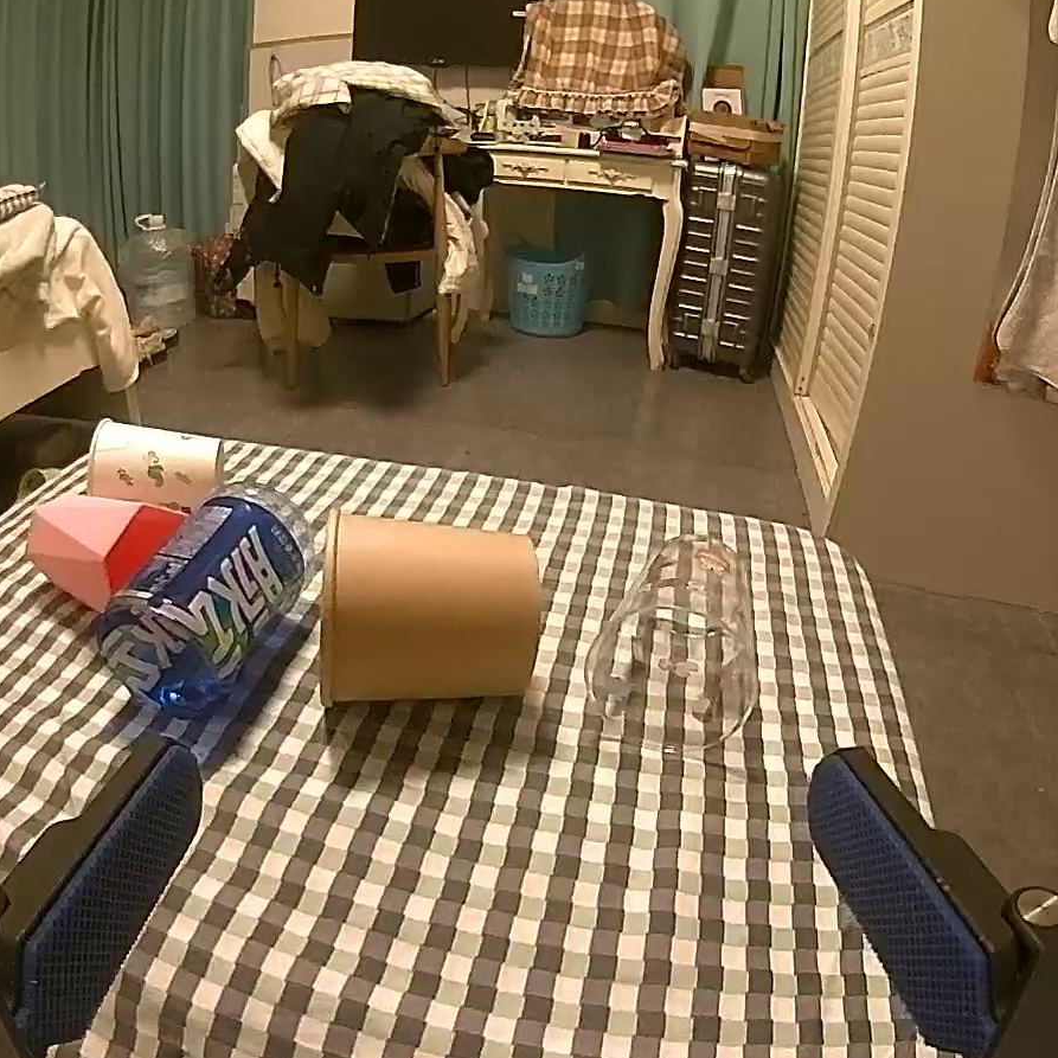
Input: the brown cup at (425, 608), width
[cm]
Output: 8.8
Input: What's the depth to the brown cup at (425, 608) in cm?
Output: 28.5
